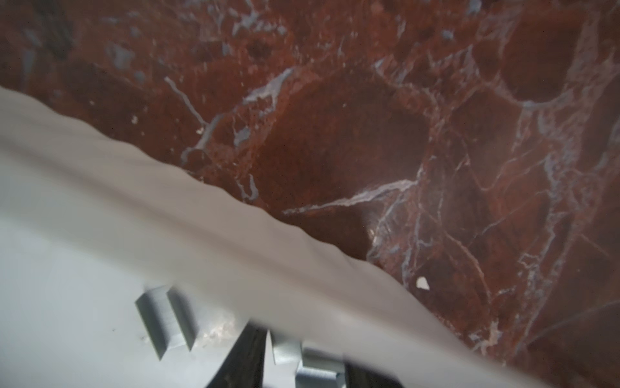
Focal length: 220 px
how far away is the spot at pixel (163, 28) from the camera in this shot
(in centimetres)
approximately 7.6 cm
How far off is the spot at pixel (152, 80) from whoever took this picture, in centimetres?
approximately 7.9 cm
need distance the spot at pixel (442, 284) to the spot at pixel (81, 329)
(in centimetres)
approximately 16.0 cm
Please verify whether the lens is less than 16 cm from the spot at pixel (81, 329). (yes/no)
yes
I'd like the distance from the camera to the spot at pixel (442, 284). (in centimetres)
approximately 10.4 cm
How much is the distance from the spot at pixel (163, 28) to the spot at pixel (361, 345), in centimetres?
approximately 12.2 cm
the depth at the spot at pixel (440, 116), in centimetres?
approximately 9.0 cm
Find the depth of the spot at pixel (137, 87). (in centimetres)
approximately 7.9 cm
